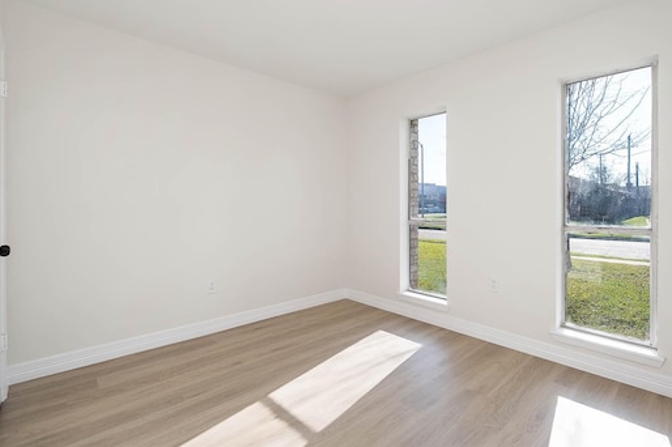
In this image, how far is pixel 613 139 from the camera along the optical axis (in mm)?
2580

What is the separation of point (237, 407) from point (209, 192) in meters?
2.05

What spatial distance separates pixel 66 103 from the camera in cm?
291

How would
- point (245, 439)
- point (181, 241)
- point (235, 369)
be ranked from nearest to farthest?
point (245, 439) < point (235, 369) < point (181, 241)

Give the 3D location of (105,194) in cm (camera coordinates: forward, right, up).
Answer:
(311, -188, 25)

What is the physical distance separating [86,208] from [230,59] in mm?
1863

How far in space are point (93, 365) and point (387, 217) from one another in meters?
3.08

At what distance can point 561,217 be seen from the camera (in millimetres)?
2828

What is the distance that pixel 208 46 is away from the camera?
10.9 ft

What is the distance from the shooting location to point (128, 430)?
2.19m

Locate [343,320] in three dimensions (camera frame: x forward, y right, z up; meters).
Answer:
(3.95, 0.10, -1.06)

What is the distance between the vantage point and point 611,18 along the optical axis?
7.88ft

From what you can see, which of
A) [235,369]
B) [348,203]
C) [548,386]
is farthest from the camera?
[348,203]

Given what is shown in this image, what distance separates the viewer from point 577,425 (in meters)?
2.00

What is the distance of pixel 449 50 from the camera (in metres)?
3.22

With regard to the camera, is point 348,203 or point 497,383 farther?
point 348,203

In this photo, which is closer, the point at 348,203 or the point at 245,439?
the point at 245,439

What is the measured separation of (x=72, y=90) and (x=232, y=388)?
101 inches

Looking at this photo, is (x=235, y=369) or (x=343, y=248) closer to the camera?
(x=235, y=369)

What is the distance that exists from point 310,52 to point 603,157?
2.73 metres

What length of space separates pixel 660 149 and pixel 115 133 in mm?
4155

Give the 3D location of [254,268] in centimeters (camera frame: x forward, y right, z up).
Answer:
(403, -88, -49)

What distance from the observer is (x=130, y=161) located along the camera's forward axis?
320 cm
